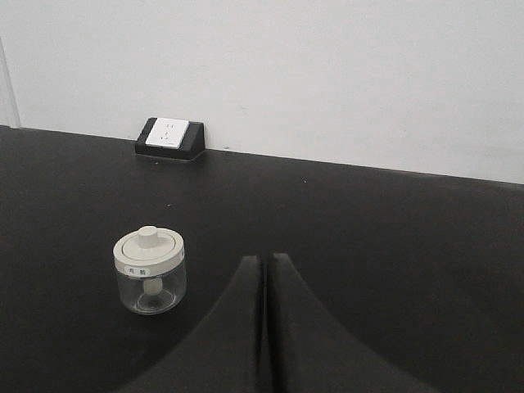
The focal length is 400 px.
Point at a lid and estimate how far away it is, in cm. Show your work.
Pixel: (150, 251)
Endpoints: (113, 251), (183, 251)
Size in pixels = 183 − 113 = 70 px
True size ≈ 8.0 cm
Distance from the camera = focal length × true size ÷ size in pixels = 400 × 8.0 ÷ 70 = 45.7 cm
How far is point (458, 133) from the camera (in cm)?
85.2
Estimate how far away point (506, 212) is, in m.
0.74
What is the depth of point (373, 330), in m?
0.47
